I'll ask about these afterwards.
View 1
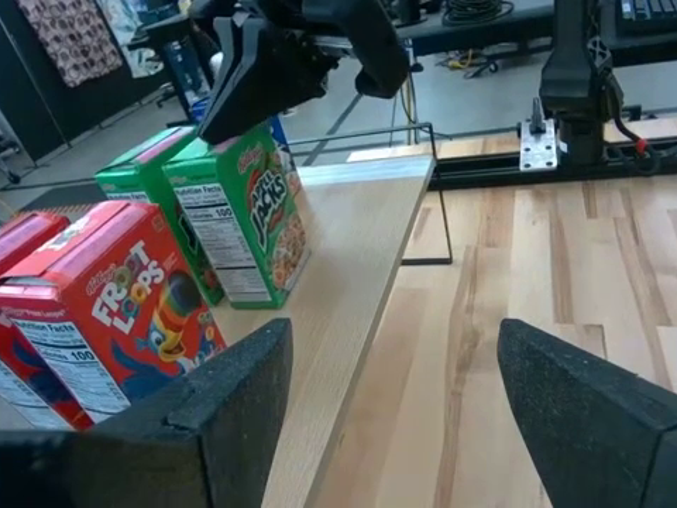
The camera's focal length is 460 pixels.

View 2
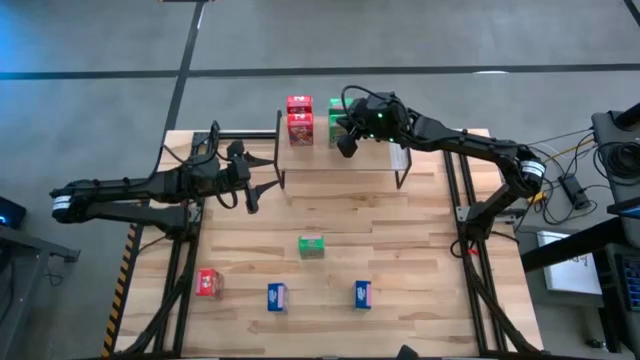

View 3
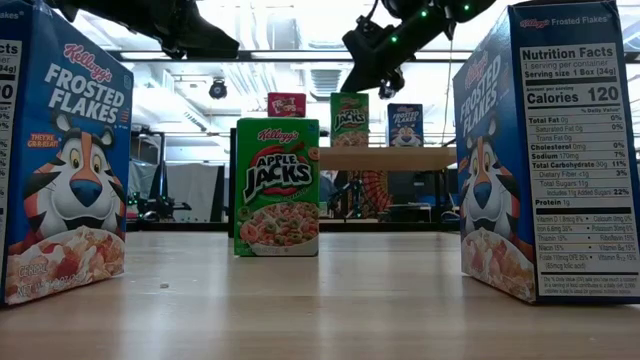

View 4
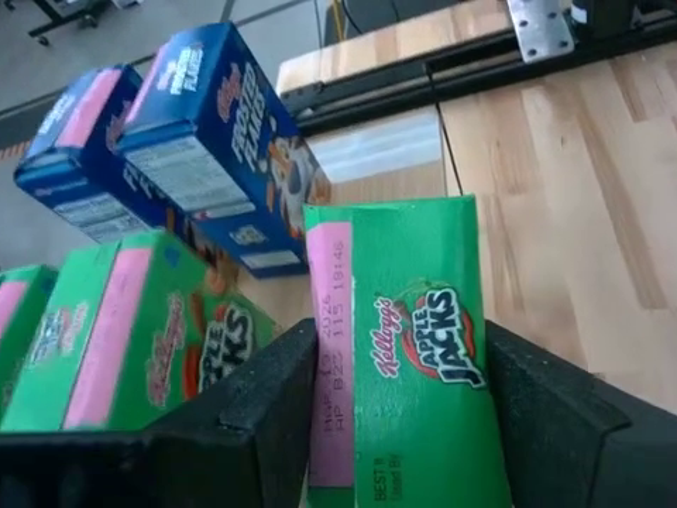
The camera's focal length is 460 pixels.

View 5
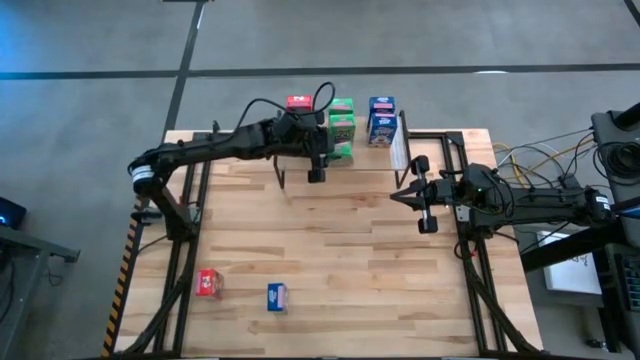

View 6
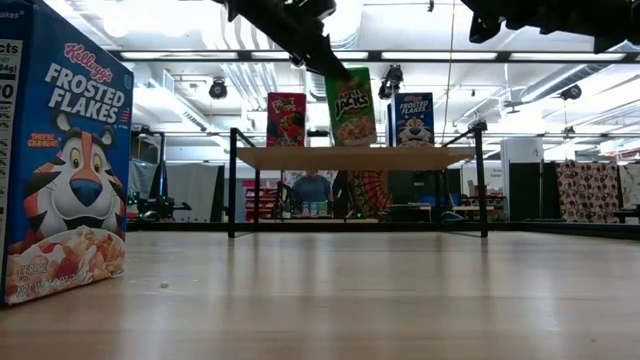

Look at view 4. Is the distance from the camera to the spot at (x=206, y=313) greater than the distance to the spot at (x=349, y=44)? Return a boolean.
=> false
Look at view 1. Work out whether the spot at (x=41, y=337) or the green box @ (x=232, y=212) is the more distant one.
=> the green box @ (x=232, y=212)
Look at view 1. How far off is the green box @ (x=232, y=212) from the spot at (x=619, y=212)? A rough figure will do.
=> 49 centimetres
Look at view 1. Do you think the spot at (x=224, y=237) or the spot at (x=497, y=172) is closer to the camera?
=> the spot at (x=224, y=237)
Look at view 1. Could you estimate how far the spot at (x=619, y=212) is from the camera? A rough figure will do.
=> 55 centimetres
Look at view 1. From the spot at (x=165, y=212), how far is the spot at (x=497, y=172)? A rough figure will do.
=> 51 centimetres
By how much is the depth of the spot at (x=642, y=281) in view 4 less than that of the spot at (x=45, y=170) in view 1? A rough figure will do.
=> 432 centimetres
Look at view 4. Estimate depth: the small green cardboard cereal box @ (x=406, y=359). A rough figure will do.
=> 9 centimetres
